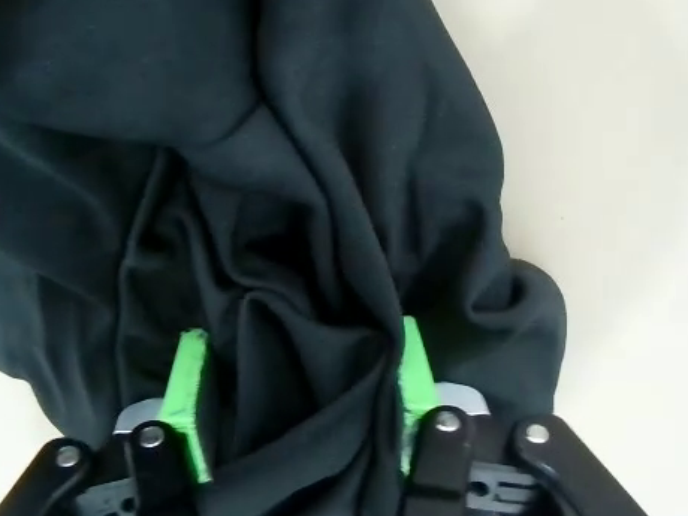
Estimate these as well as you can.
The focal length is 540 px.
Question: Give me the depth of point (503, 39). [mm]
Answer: Somewhere near 137 mm.

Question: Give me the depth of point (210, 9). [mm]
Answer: Somewhere near 113 mm.

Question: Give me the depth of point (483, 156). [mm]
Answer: Somewhere near 131 mm.

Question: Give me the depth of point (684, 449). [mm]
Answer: Somewhere near 201 mm.

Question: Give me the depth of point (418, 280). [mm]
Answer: Somewhere near 143 mm.

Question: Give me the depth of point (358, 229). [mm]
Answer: Somewhere near 124 mm.

